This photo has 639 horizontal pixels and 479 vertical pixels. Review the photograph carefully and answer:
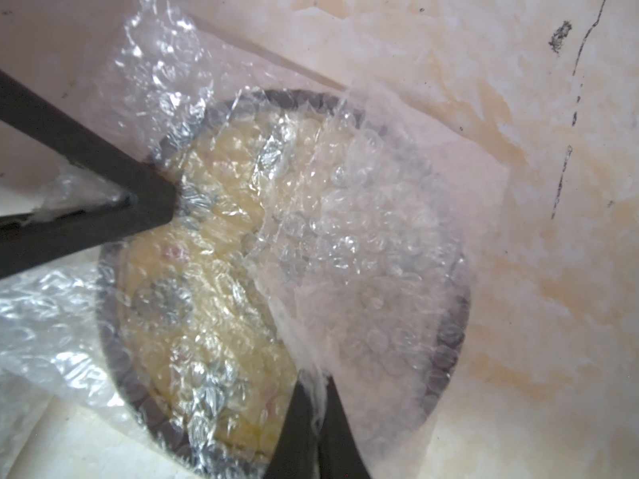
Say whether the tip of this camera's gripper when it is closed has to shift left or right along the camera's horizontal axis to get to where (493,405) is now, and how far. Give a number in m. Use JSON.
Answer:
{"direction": "right", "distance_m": 0.098}

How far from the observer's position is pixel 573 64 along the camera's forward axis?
17.8 cm

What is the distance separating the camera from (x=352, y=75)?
0.481 feet

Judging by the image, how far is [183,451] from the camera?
11.4 cm

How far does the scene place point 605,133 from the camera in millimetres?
178

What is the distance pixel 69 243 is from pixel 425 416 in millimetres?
171

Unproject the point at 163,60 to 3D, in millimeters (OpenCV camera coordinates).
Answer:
(-74, -79, 121)

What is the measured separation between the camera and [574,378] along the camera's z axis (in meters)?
0.162

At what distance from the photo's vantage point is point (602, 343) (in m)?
0.167

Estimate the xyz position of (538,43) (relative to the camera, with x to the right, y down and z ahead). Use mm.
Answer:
(136, -114, 174)

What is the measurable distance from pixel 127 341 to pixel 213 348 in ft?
0.123

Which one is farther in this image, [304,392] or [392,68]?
[392,68]

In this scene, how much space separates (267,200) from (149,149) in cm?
5.8

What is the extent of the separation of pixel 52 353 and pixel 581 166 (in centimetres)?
29.3

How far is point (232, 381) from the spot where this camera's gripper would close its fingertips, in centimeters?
4.2

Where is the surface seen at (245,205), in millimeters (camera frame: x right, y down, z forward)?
(-34, -14, 119)

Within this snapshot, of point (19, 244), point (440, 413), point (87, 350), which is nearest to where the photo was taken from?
point (19, 244)

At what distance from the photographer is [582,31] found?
18.1 cm

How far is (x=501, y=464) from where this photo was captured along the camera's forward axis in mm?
151

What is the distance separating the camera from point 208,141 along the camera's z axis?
0.119 meters

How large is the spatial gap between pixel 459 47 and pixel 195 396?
225 millimetres

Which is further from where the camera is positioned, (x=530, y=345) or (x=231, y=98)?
(x=530, y=345)

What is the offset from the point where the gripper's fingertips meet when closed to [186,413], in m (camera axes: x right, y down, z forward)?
(-0.054, 0.022, 0.020)

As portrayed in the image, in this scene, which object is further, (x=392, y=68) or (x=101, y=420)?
(x=392, y=68)

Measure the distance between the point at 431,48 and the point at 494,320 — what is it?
14.9 centimetres

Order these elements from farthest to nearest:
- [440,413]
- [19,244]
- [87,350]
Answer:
[440,413] → [87,350] → [19,244]

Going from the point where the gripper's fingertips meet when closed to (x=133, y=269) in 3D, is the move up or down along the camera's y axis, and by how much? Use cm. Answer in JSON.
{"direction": "up", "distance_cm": 3.7}
